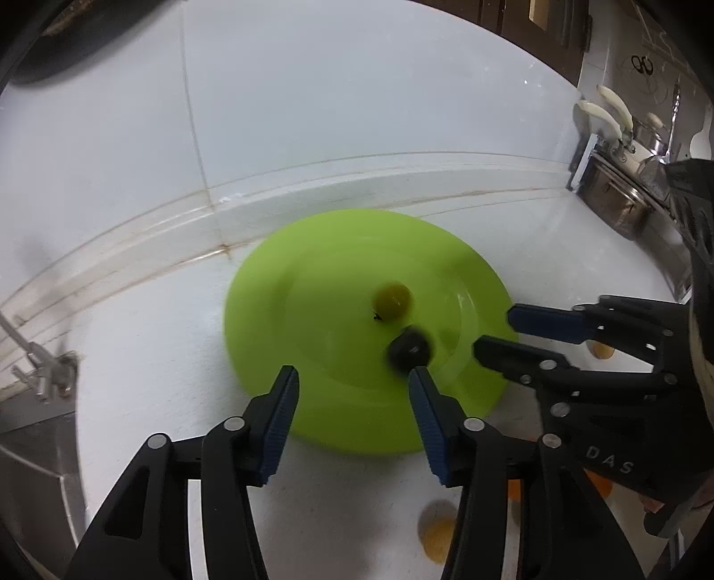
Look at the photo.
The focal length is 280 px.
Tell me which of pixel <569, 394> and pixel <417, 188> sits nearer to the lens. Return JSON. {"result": "pixel <569, 394>"}
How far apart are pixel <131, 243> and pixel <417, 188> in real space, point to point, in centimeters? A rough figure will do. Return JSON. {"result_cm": 32}
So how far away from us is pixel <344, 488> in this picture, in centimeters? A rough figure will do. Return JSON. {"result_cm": 13}
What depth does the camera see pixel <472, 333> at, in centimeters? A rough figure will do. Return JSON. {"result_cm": 19}
